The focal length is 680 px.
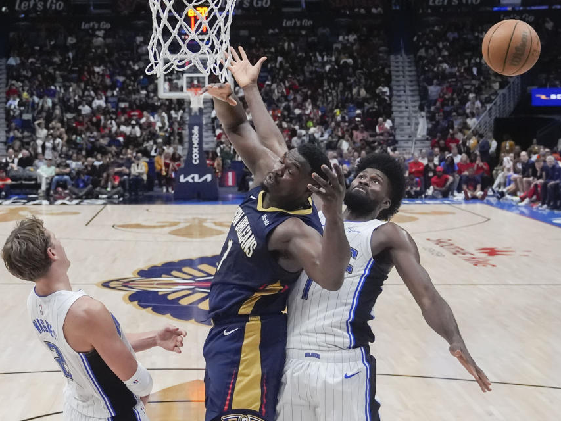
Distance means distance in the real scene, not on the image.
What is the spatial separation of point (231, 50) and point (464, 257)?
5745 millimetres

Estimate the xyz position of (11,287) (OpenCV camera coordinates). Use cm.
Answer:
(-271, 78, 683)

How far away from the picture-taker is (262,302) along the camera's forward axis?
99.1 inches

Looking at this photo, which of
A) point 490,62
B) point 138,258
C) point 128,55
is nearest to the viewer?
point 490,62

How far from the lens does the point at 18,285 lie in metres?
6.92

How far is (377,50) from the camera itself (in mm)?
24950

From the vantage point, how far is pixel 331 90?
2304cm

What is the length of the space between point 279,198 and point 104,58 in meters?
23.0

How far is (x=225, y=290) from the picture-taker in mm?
2534

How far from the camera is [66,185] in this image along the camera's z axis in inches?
626

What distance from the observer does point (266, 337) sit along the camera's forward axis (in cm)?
247

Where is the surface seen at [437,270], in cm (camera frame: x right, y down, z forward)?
(179, 69, 777)

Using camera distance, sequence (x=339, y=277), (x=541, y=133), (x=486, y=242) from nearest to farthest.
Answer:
(x=339, y=277)
(x=486, y=242)
(x=541, y=133)

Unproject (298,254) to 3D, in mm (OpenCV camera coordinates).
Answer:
(61, 154, 2350)

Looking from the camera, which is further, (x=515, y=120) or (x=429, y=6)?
(x=429, y=6)

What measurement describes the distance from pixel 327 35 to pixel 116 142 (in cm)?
990

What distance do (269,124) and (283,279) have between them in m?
0.93

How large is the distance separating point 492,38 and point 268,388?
195 inches

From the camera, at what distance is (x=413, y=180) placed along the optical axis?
645 inches

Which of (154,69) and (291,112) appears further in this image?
(291,112)

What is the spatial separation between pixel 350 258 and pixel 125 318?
3.67 meters

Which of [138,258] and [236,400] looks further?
[138,258]

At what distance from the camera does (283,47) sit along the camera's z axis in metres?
24.5
